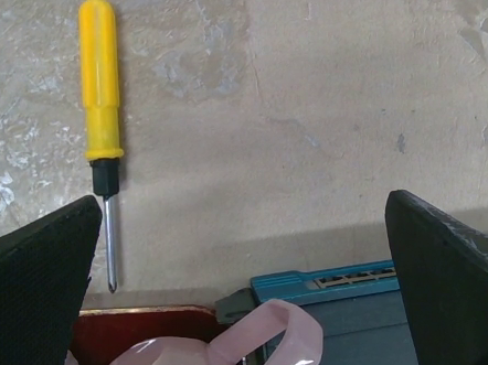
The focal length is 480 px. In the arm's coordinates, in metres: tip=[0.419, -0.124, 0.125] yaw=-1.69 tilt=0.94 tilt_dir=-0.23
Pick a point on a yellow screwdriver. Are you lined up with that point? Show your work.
Yellow screwdriver: pixel (96, 12)
Going straight down, the gripper lands at: (223, 188)
Offset right in the picture ≈ -0.066 m
Offset up in the picture ≈ 0.088 m
Picture right, in the arm's axes = (cos(yaw), sin(yaw)) = (cos(-1.69), sin(-1.69)) = (-0.119, -0.993)
Picture up, in the arm's axes = (-sin(yaw), cos(yaw)) = (0.993, -0.119)
Move = offset right * picture right + offset up * picture up = -0.066 * (-0.119, -0.993) + 0.088 * (0.993, -0.119) = (0.095, 0.055) m
Target = tip + move = (0.419, -0.124) + (0.095, 0.055) = (0.514, -0.069) m
Distance to move = sqrt(0.095^2 + 0.055^2) = 0.110 m
Lined up (within 0.02 m)? 0.110 >= 0.02, so no
